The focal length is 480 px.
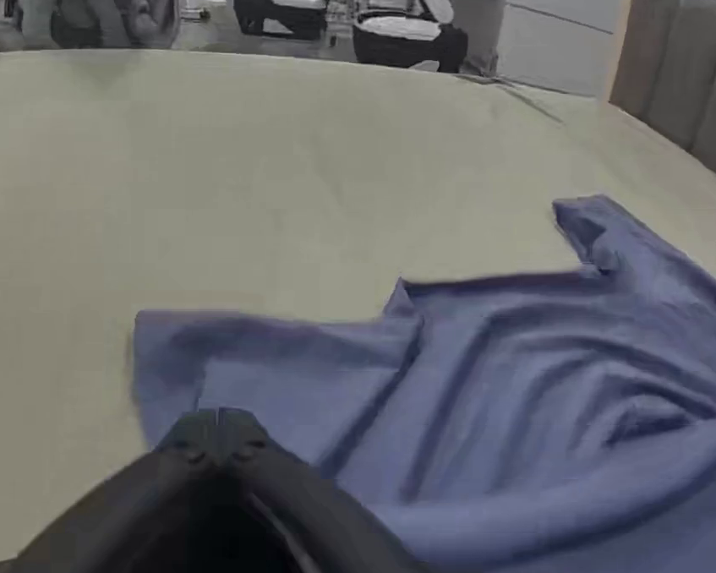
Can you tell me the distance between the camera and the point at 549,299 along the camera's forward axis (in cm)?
38.3

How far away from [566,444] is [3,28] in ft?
4.272

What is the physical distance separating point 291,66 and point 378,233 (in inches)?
22.48

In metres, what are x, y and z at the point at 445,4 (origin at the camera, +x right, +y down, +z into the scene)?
(0.643, -1.687, 2.656)

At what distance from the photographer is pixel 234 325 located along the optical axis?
278mm

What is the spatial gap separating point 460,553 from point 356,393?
4.28 inches

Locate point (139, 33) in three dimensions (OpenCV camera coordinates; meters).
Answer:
(-0.468, -0.571, 0.895)

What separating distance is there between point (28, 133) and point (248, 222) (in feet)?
1.039

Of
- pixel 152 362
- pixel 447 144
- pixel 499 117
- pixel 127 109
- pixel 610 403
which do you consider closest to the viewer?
pixel 152 362

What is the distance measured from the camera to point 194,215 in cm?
39.3

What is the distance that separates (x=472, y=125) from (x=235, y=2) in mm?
3021

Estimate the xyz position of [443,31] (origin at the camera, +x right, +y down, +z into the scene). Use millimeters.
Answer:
(583, -1461, 2602)

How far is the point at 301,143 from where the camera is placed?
1.832 ft

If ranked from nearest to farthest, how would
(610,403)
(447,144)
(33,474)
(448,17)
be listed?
(33,474) → (610,403) → (447,144) → (448,17)

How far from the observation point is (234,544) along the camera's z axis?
0.294 feet

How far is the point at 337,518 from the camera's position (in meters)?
0.078

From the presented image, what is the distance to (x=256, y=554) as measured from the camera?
0.089 meters

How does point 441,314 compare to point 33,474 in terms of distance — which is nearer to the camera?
point 33,474

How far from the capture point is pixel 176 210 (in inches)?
15.53

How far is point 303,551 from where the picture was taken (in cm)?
7.5

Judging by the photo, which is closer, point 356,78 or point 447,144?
point 447,144

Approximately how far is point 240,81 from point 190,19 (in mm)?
3440

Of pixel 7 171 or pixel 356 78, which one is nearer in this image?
pixel 7 171
